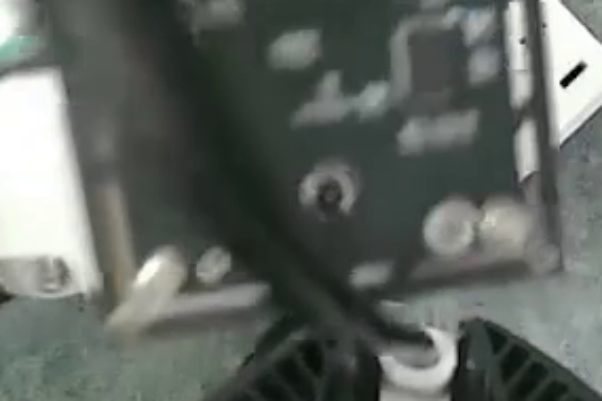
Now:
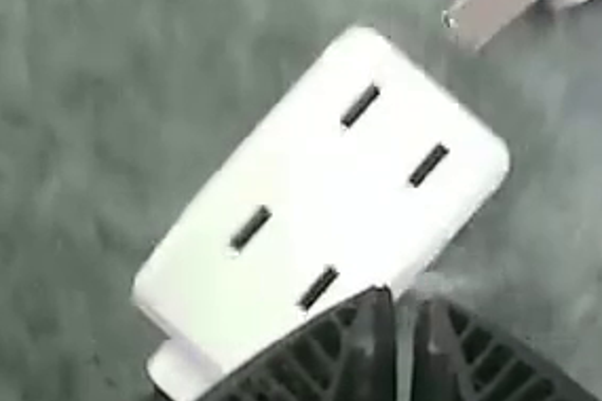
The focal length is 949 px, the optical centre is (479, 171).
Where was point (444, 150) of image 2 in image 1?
[584, 65]
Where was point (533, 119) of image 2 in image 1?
out of view
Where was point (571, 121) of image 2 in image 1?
out of view
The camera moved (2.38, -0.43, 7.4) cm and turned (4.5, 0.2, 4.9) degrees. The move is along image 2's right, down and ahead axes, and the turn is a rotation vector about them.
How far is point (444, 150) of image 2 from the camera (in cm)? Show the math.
In image 1: (584, 65)
Lens distortion: small
Without the rotation = (584, 65) rotated by (-4.5, -0.2, -4.9) degrees = (574, 132)
Shift in x = 574 − 444 = 130 px
Pixels from centre = 574 − 479 = 95 px
Depth = (focal length × move right − pixels from centre × move ahead) ÷ shift = (949 × 2.38 − 95 × 7.4) ÷ 130 = (2258.62 − 703) ÷ 130 = 1555.62 ÷ 130 = 12.0 cm
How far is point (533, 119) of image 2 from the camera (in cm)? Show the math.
In image 1: out of view, so can't triangulate
Depth ≈ 14.7 cm
